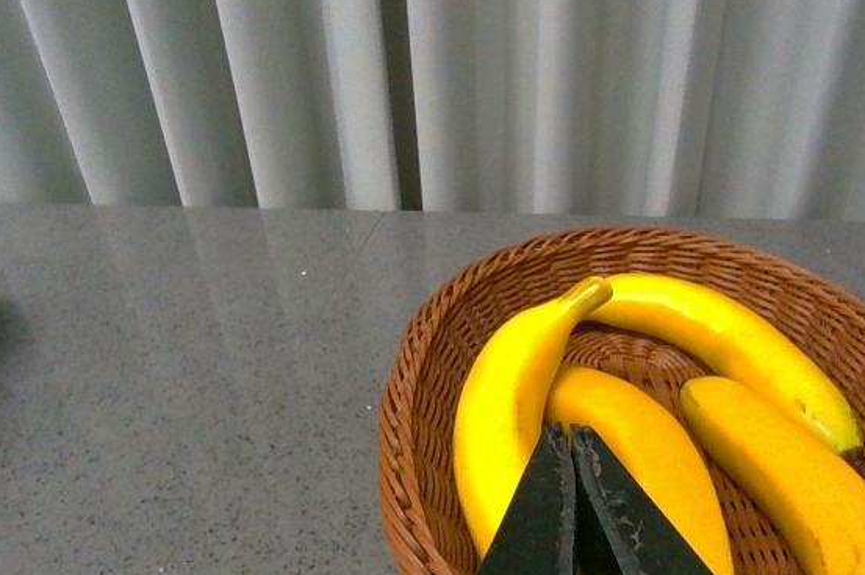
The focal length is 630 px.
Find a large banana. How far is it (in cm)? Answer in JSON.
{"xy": [687, 314], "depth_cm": 37.9}
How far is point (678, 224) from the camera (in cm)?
62.1
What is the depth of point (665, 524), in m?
0.073
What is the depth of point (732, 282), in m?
0.407
